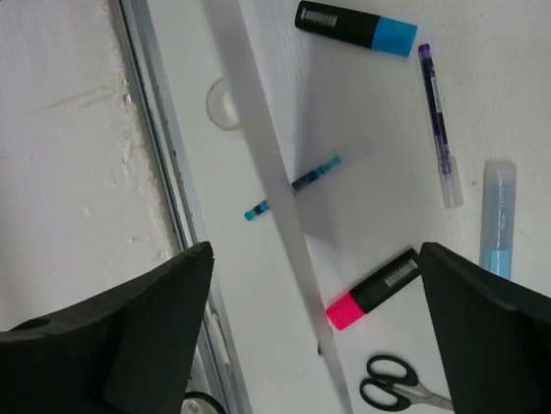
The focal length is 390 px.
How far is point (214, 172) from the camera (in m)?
0.39
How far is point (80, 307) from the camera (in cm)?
8.5
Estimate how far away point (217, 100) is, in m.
0.38
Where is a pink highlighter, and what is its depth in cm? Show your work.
Pixel: (390, 278)
Edge pixels: (367, 278), (384, 301)
Size in the image = √((384 - 367)² + (301 - 278)²) = 29 px
Physical size ≈ 2.6 cm
Depth = focal length × physical size / size in the image = 390 × 2.6 / 29 = 35.0 cm
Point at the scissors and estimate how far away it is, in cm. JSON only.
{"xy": [405, 388], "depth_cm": 37.5}
